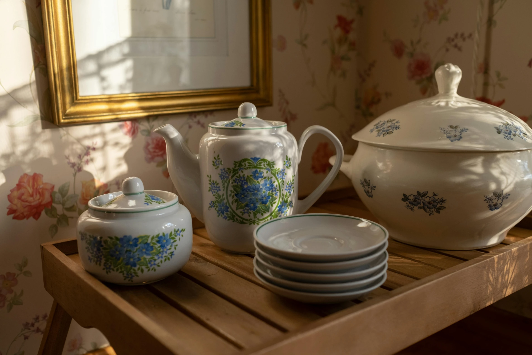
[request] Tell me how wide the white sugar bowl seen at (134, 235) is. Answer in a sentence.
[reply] The white sugar bowl seen at (134, 235) measures 11.9 cm across.
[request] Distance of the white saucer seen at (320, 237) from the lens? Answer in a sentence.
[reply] The white saucer seen at (320, 237) is at a depth of 79.1 cm.
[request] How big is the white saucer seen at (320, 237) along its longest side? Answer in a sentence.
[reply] The actual length of the white saucer seen at (320, 237) is close to 14.6 cm.
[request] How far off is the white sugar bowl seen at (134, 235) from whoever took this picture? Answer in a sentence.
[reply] The distance from the camera to the white sugar bowl seen at (134, 235) comes out to 73.3 cm.
